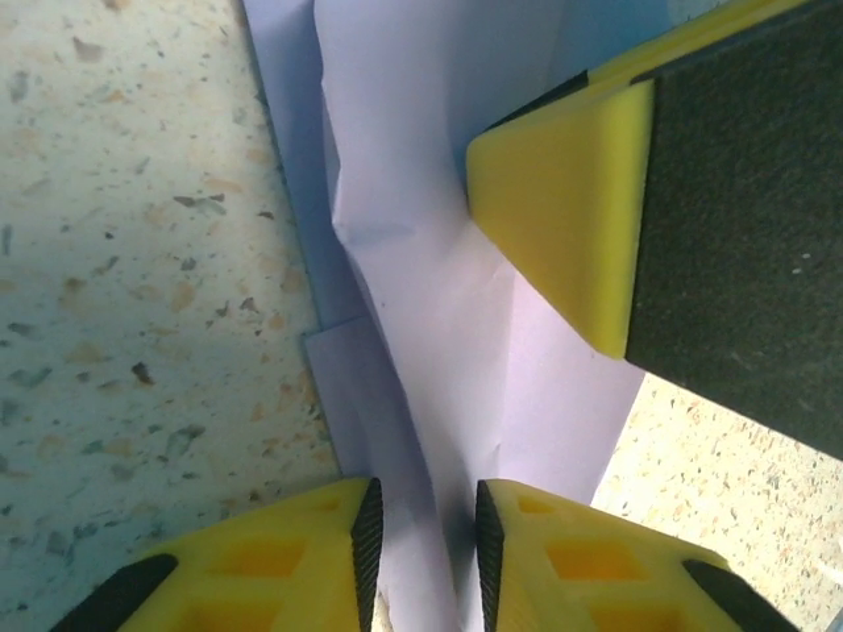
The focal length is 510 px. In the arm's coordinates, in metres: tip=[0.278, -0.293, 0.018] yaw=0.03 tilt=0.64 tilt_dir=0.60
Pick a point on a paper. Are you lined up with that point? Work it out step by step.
Paper: at (510, 398)
Going straight down, the gripper lands at: (407, 486)
Gap right in the picture ≈ 0.025 m
Gap up in the picture ≈ 0.014 m
Picture right, in the arm's axes = (cos(yaw), sin(yaw)) = (cos(0.03), sin(0.03)) = (1.000, 0.030)
Picture up, in the arm's axes = (-sin(yaw), cos(yaw)) = (-0.030, 1.000)
Move = gap right · picture right + gap up · picture up = 0.025 · (1.000, 0.030) + 0.014 · (-0.030, 1.000) = (0.025, 0.015) m
Target = tip + move = (0.278, -0.293) + (0.025, 0.015) = (0.303, -0.278) m
Distance to move = √(0.025² + 0.015²) = 0.029 m
Lined up (within 0.02 m)? 0.029 ≥ 0.02, so no
